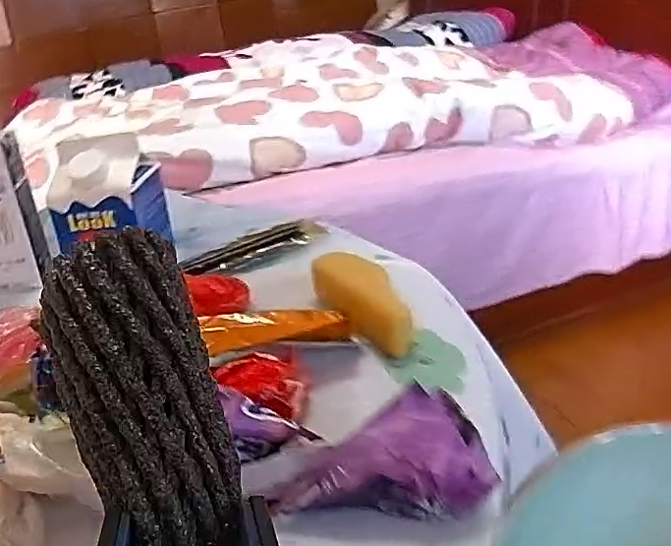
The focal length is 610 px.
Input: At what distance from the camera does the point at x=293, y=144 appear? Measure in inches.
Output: Around 44.1 in.
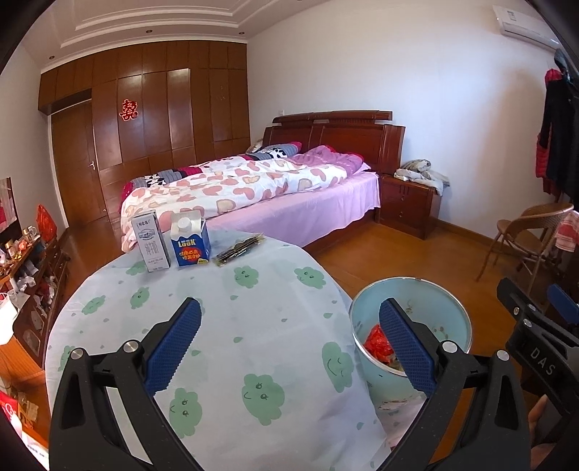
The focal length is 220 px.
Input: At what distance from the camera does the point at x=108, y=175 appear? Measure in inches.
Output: Around 91.2 in.
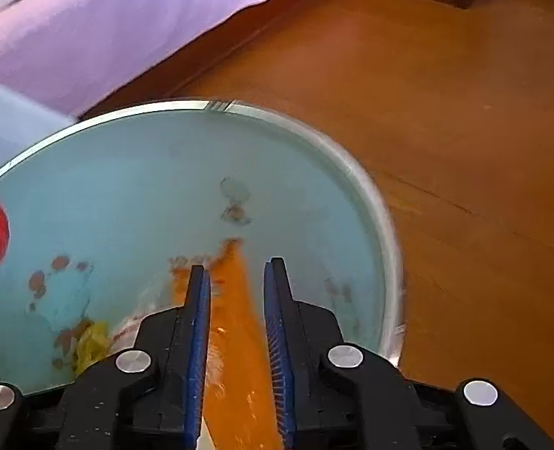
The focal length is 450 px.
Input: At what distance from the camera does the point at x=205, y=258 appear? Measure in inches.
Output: Around 12.2 in.
